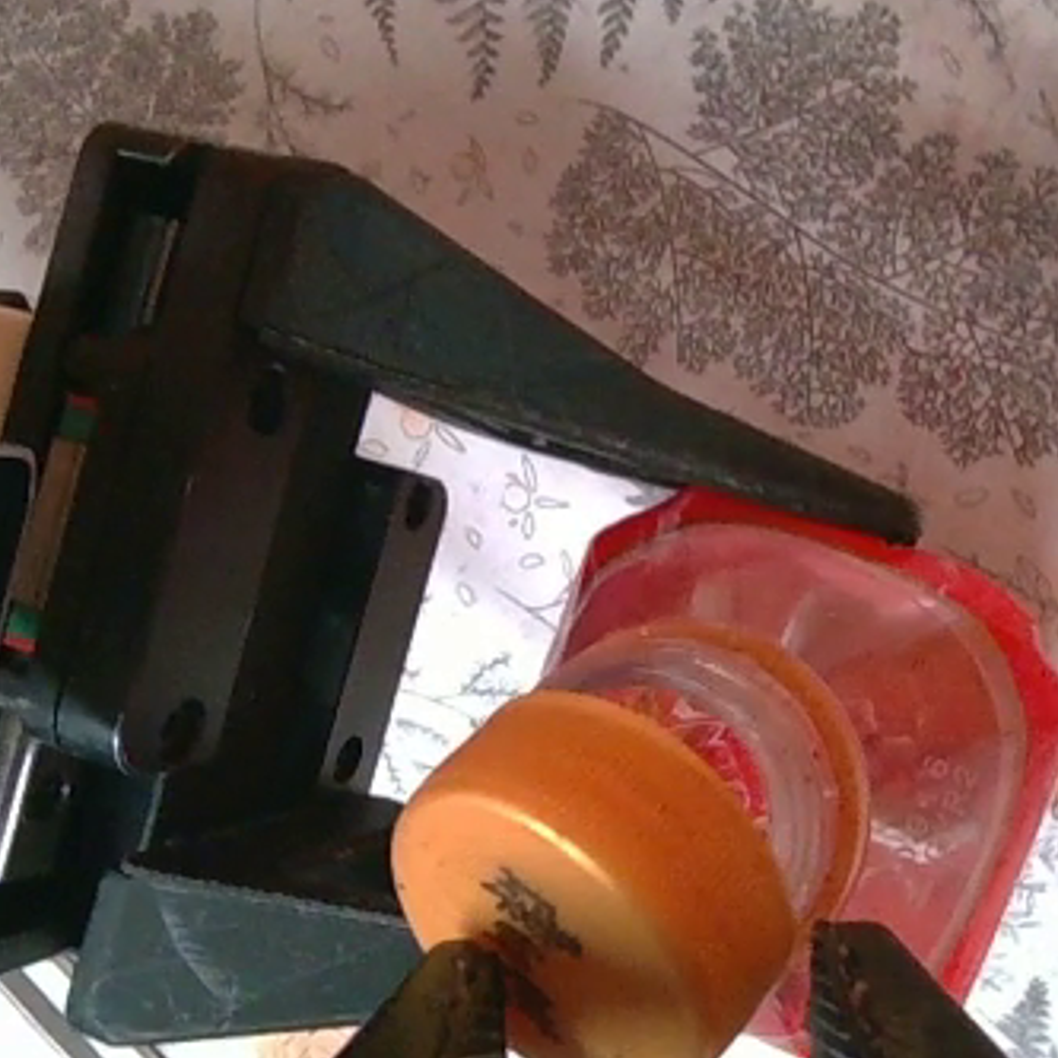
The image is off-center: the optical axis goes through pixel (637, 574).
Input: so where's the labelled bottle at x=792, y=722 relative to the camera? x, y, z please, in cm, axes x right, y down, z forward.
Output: (1.3, 1.2, 10.3)
